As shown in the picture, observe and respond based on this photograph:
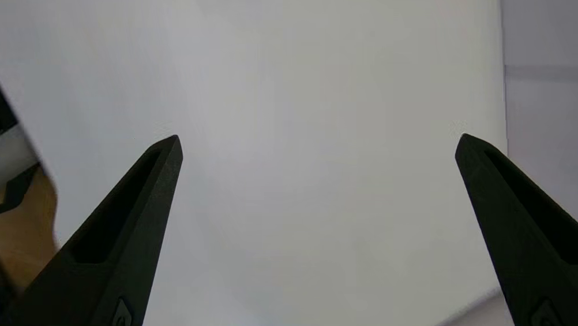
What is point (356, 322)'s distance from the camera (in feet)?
1.864

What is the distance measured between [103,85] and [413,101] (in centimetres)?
38.1

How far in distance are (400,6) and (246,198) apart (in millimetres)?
304

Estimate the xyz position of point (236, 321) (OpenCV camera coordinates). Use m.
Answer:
(-0.068, 0.206, 0.481)

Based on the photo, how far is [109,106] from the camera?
355 mm

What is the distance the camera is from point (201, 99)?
15.52 inches

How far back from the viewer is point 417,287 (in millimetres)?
603

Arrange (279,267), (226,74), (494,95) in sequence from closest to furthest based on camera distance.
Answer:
1. (226,74)
2. (279,267)
3. (494,95)

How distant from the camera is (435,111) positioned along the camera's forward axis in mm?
527

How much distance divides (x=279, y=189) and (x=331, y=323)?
0.768 feet

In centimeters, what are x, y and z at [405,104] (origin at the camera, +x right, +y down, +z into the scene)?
(15.6, -7.8, 50.5)

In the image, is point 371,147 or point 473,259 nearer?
point 371,147

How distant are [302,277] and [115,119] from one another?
12.20 inches

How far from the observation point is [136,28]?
1.163 feet

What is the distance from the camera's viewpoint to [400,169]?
1.730ft

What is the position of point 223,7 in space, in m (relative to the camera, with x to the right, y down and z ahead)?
(-0.068, -0.160, 0.383)

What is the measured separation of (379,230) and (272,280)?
0.559 feet

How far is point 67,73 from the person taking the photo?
0.339m

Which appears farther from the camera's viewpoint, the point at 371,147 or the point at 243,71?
the point at 371,147

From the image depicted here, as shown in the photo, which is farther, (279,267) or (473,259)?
(473,259)

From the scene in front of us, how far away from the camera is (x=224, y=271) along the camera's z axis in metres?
0.456

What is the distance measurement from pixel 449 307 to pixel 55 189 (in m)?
0.619

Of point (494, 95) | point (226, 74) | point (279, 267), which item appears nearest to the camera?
point (226, 74)
